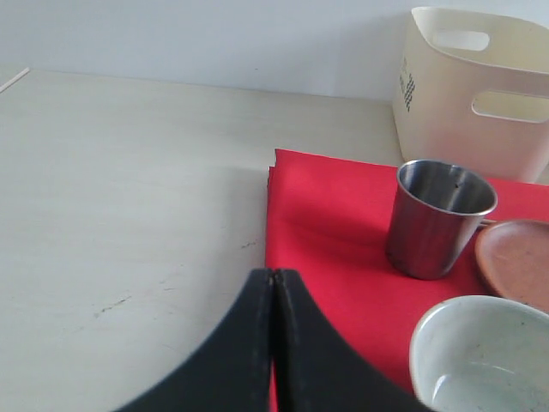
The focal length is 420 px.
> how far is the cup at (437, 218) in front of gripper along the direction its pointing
7.4 inches.
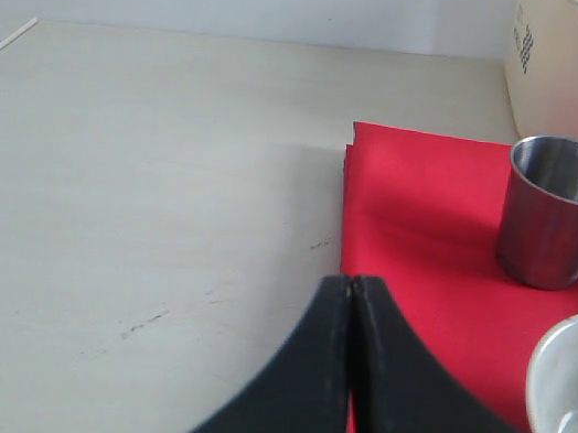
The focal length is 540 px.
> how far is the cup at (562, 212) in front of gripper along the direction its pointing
7.4 inches.
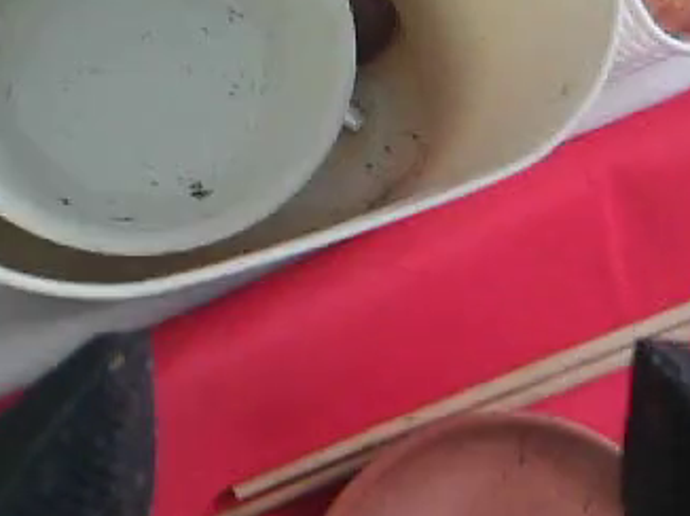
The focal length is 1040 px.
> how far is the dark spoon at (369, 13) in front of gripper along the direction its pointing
10.2 inches.
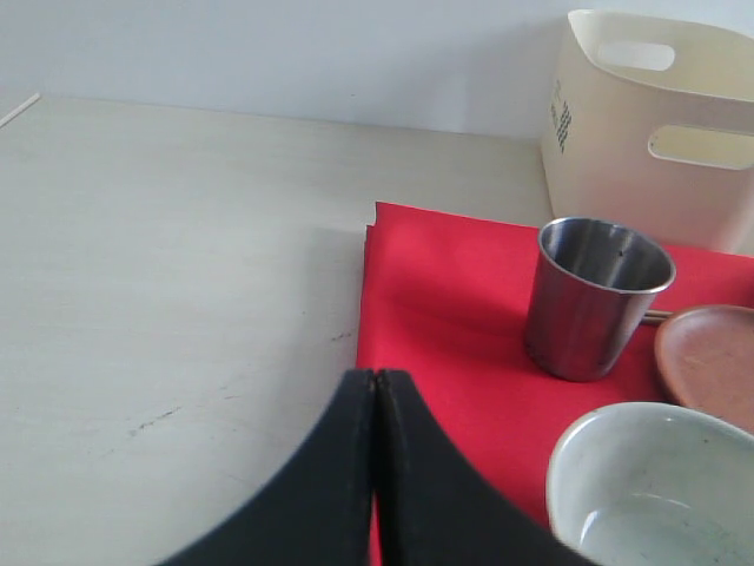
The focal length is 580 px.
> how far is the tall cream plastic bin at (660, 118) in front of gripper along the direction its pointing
12.9 inches.
